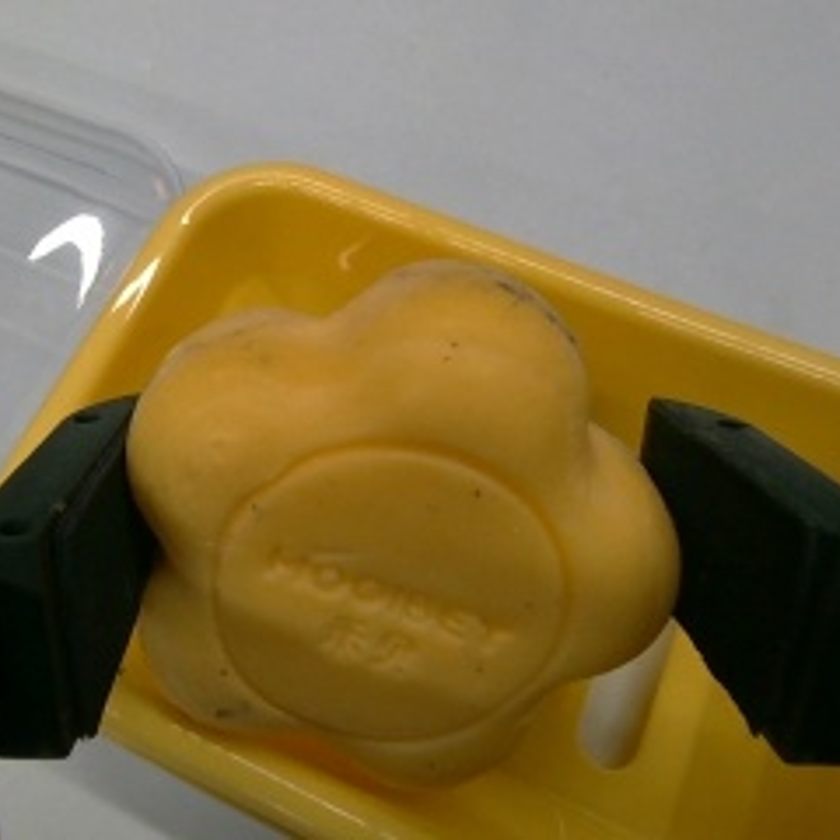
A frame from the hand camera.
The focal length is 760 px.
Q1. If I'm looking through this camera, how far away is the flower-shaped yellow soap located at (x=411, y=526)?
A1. roughly 7.1 centimeters

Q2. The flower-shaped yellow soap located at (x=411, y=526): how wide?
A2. roughly 5.4 centimeters

